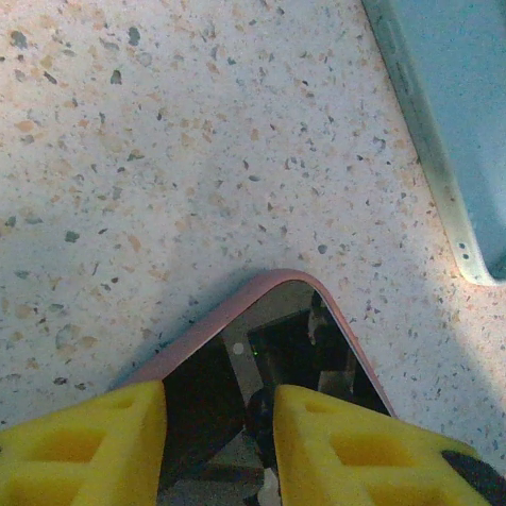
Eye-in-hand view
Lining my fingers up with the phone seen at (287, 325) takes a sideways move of 2 centimetres right.
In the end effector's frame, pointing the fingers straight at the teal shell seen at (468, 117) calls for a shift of 9 centimetres right and 5 centimetres up.
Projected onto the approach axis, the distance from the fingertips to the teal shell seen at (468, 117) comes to 10 centimetres.
